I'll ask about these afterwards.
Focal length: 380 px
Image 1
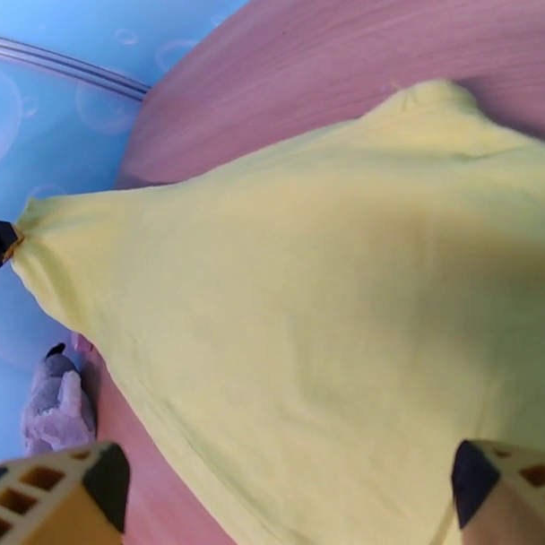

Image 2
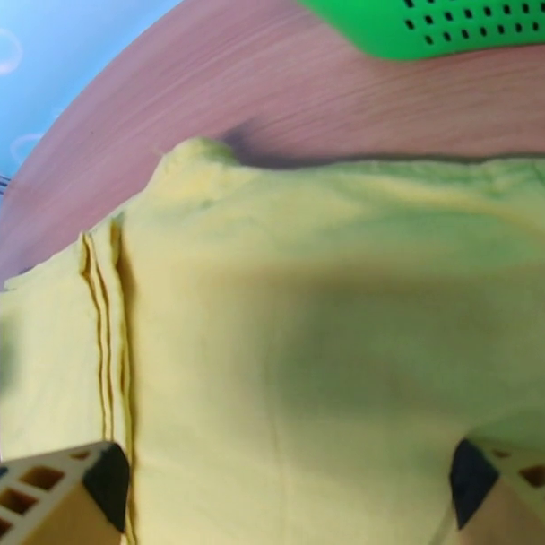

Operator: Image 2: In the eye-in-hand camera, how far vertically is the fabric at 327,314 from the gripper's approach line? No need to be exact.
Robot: Should be 16 millimeters up.
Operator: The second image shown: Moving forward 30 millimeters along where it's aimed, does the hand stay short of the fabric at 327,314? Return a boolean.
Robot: True
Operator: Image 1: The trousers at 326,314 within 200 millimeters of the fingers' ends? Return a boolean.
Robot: True
